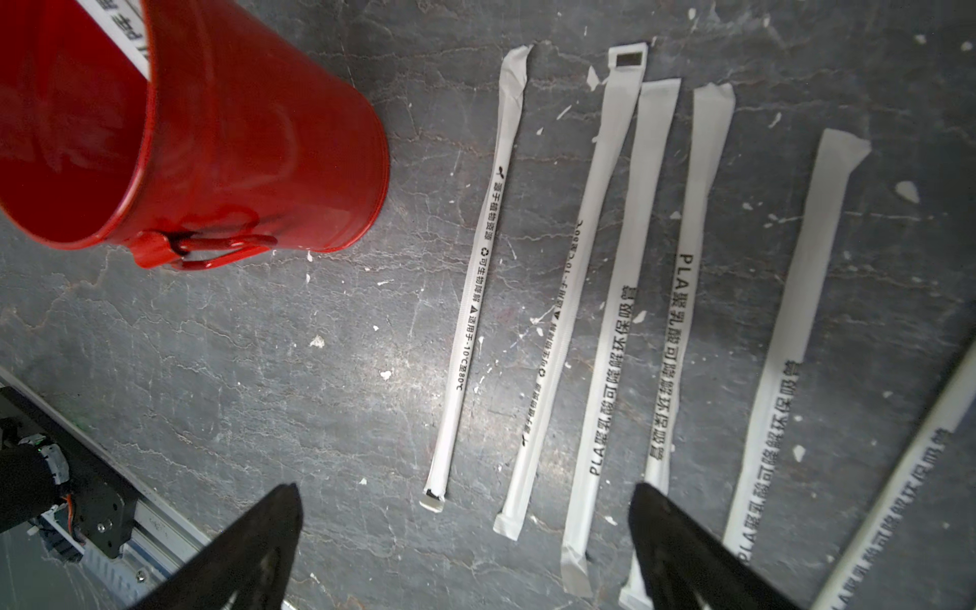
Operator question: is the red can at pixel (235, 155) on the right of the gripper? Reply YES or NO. NO.
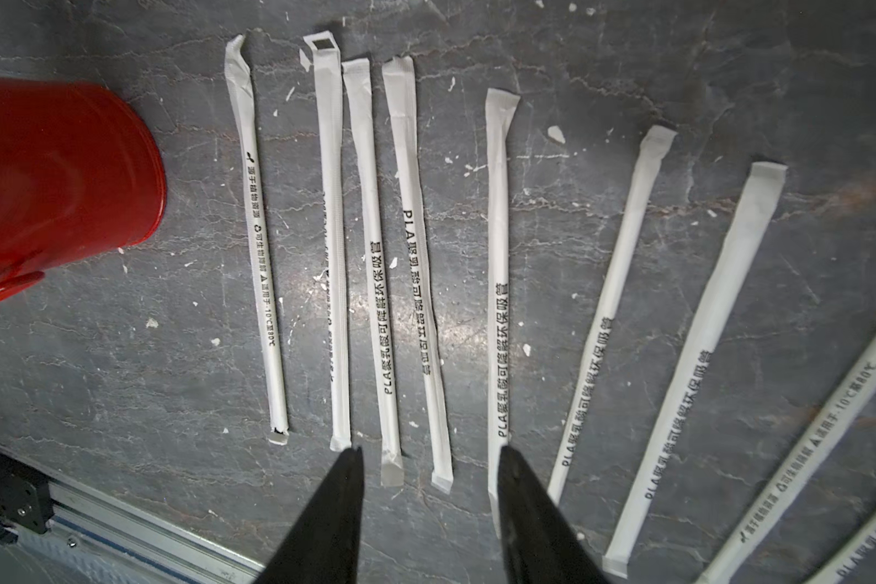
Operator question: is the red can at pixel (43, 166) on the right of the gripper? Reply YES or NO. NO.
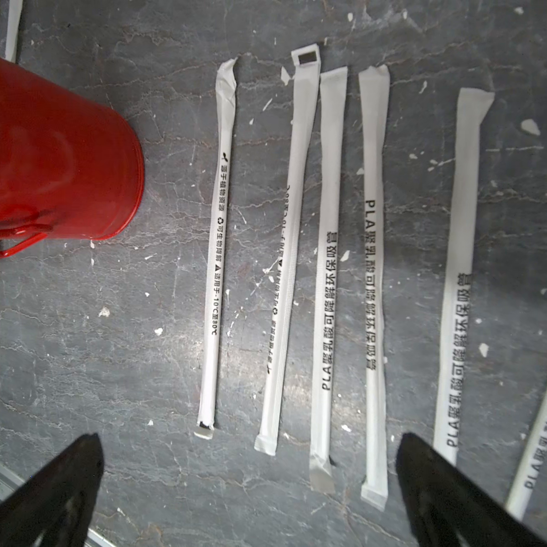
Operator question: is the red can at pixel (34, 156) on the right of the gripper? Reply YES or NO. NO.
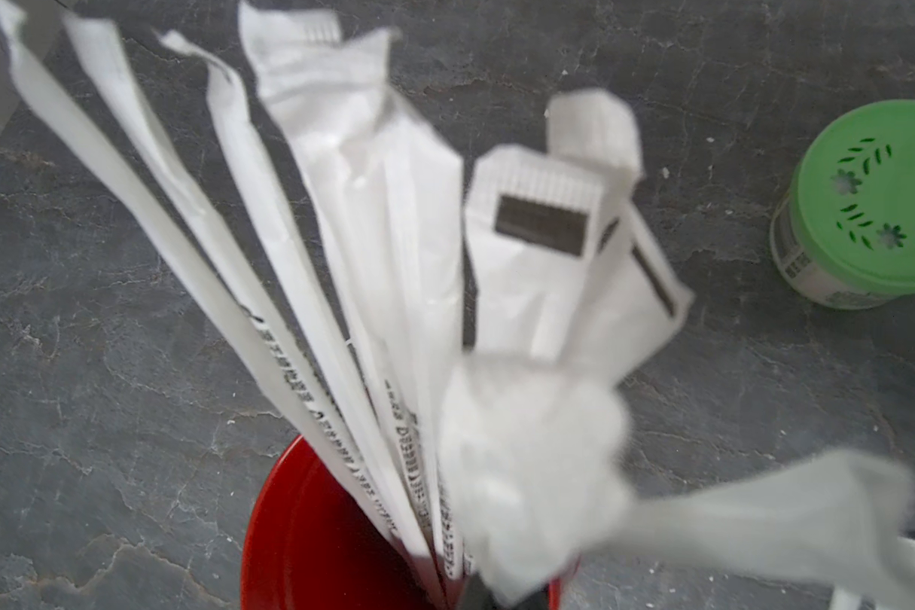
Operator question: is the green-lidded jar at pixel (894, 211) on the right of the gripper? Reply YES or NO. YES.
